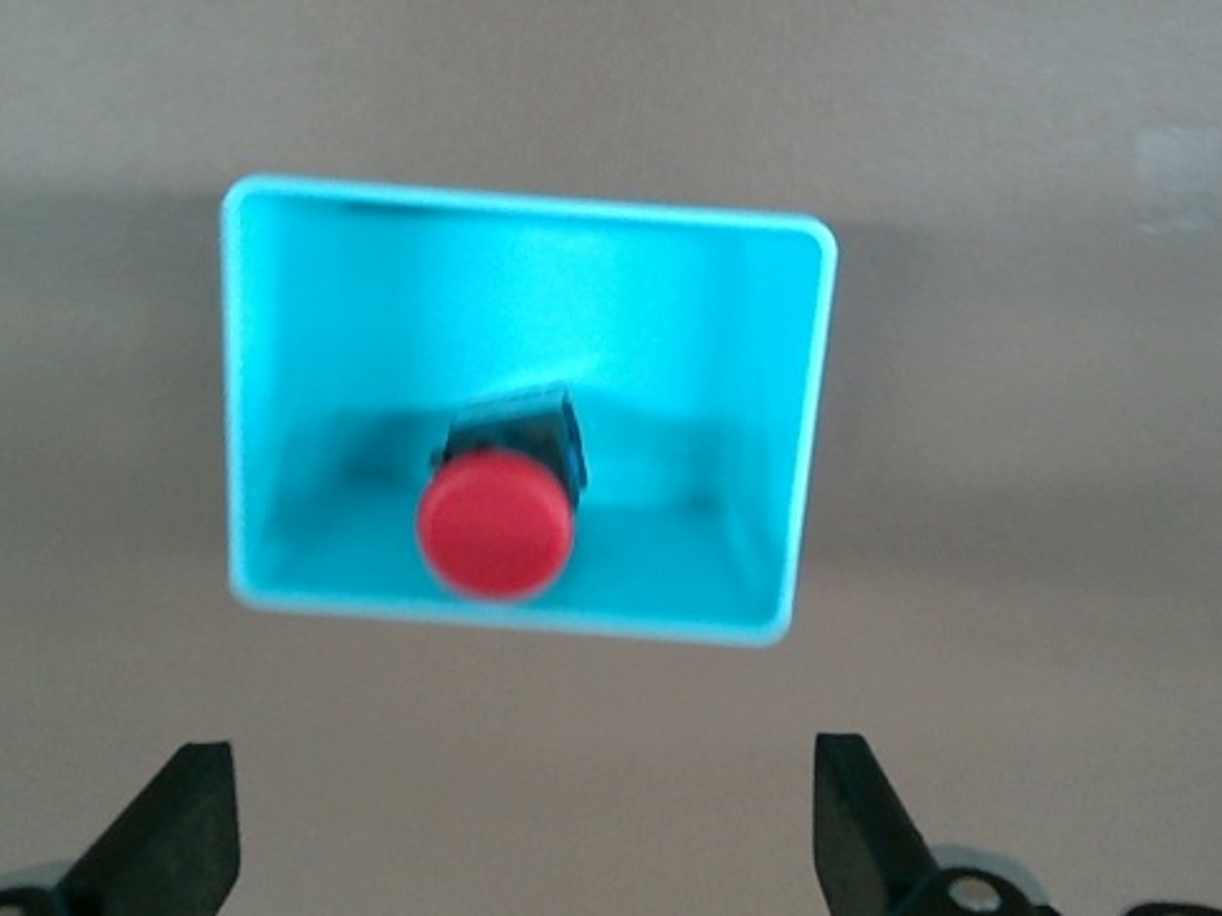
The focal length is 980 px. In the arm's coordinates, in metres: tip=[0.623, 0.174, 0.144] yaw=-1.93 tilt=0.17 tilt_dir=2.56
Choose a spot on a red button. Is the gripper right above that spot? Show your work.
Red button: at (494, 525)
Spot straight below the gripper: (560, 574)
Error right in the image ≈ -0.016 m
Error up in the image ≈ 0.013 m
Image right, in the arm's axes = (cos(yaw), sin(yaw)) = (cos(-1.93), sin(-1.93)) = (-0.352, -0.936)
Image up, in the arm's axes = (-sin(yaw), cos(yaw)) = (0.936, -0.352)
Move = error right × image right + error up × image up = -0.016 × (-0.352, -0.936) + 0.013 × (0.936, -0.352) = (0.018, 0.010) m
New position = tip + move = (0.623, 0.174) + (0.018, 0.010) = (0.641, 0.184) m
Distance to move = √(0.018² + 0.010²) = 0.021 m
Lined up (within 0.02 m)? 0.021 ≥ 0.02, so no
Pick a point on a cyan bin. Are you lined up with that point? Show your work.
Cyan bin: at (775, 408)
Spot straight below the gripper: (560, 574)
Error right in the image ≈ 0.055 m
Error up in the image ≈ 0.032 m
Image right, in the arm's axes = (cos(yaw), sin(yaw)) = (cos(-1.93), sin(-1.93)) = (-0.352, -0.936)
Image up, in the arm's axes = (-sin(yaw), cos(yaw)) = (0.936, -0.352)
Move = error right × image right + error up × image up = 0.055 × (-0.352, -0.936) + 0.032 × (0.936, -0.352) = (0.011, -0.063) m
New position = tip + move = (0.623, 0.174) + (0.011, -0.063) = (0.634, 0.111) m
Distance to move = √(0.011² + (-0.063)²) = 0.064 m
Lined up (within 0.02 m)? 0.064 ≥ 0.02, so no
